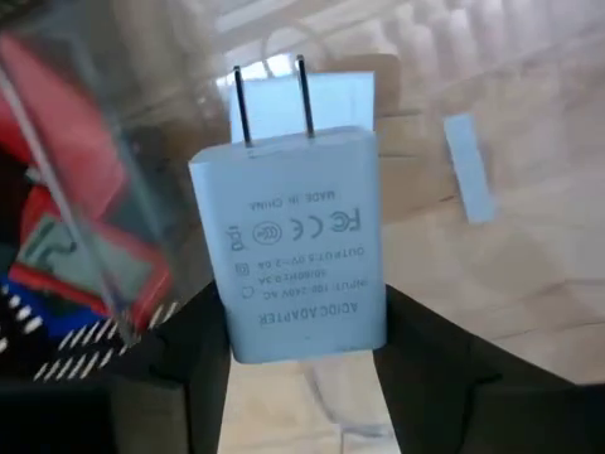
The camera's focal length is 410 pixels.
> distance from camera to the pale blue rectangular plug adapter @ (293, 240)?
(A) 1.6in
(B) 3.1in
B
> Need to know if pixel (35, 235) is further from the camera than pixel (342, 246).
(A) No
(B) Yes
B
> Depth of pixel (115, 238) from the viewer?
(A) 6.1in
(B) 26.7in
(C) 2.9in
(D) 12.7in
A
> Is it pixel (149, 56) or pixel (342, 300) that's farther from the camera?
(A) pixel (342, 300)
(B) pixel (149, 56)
B
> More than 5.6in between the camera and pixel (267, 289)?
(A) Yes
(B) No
B
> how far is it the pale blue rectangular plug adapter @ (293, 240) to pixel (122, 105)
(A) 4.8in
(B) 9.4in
A
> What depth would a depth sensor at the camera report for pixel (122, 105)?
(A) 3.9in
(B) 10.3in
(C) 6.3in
C
